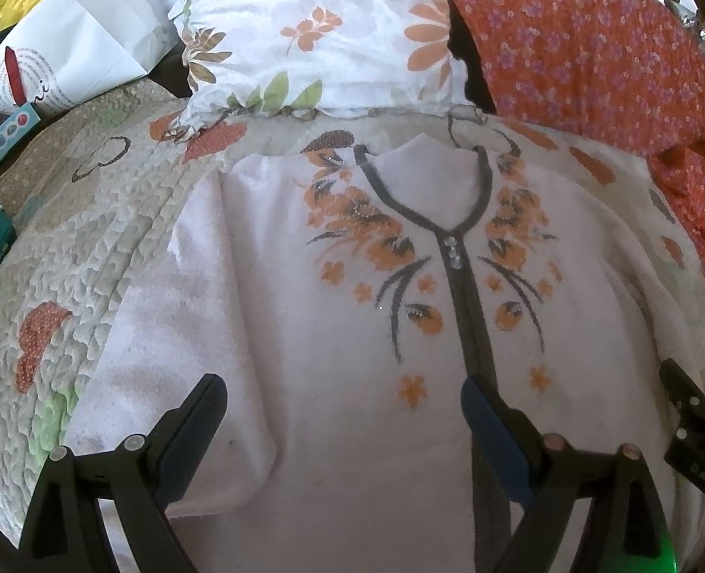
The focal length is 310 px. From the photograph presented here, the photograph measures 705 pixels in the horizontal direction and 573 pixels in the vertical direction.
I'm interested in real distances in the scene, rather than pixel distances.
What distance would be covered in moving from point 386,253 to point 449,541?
19.5cm

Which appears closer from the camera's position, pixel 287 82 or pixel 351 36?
pixel 351 36

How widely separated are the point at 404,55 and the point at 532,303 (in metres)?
0.338

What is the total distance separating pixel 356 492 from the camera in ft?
0.433

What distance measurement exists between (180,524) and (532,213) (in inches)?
14.00

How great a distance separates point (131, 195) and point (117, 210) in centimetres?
2.6

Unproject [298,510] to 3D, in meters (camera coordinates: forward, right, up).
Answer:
(0.125, -0.027, -0.113)

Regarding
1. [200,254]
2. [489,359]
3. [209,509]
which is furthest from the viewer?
[200,254]

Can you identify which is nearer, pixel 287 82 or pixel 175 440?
pixel 175 440

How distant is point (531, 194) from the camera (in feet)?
0.872

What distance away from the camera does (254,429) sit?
5.72 inches

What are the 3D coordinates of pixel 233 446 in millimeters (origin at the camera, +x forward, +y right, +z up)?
(139, -63, -85)

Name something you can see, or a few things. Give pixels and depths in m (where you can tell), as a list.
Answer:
- small white knit cardigan (348, 335): 0.187 m
- floral white pillow (318, 34): 0.297 m
- quilted bedspread (72, 255)

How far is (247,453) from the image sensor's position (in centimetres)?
13.9

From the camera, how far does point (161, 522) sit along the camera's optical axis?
0.038 m

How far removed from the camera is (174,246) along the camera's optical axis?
8.04 inches

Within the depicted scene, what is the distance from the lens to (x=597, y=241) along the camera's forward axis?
0.233 meters

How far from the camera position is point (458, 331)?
187mm
